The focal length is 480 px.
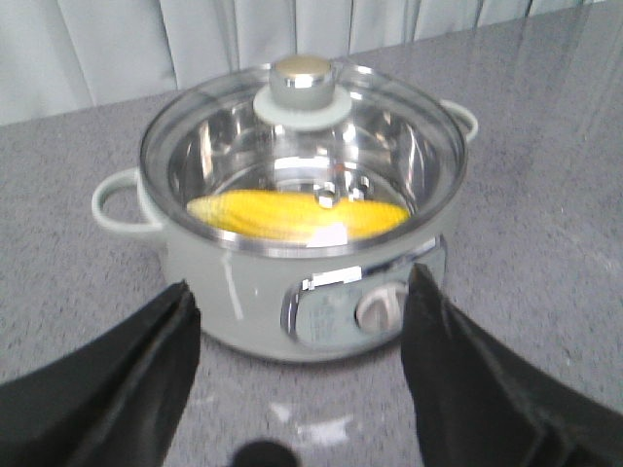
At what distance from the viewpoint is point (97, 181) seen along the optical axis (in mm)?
540

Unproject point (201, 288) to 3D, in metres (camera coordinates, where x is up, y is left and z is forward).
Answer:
(-0.051, 0.073, 0.316)

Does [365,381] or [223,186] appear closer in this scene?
[365,381]

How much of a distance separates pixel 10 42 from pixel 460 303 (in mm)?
582

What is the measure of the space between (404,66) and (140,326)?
73.7cm

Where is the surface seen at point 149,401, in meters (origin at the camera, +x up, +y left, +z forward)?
(-0.033, 0.029, 0.085)

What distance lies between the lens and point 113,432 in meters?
0.073

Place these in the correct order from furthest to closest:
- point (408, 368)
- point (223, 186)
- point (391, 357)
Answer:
point (223, 186) > point (391, 357) > point (408, 368)

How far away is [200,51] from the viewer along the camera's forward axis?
673 millimetres

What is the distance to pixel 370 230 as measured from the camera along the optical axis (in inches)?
13.17

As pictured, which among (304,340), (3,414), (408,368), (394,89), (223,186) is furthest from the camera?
(223,186)

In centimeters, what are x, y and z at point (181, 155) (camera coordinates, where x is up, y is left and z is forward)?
(4.4, 10.0, 36.7)

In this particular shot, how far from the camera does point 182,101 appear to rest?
0.386m

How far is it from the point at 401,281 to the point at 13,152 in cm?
51.9

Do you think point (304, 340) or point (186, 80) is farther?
point (186, 80)

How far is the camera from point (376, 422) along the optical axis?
335 mm

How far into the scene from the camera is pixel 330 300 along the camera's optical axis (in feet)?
0.936

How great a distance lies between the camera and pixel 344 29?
759mm

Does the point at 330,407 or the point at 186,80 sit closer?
the point at 330,407

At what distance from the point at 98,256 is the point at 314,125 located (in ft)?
0.874

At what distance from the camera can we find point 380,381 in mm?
357
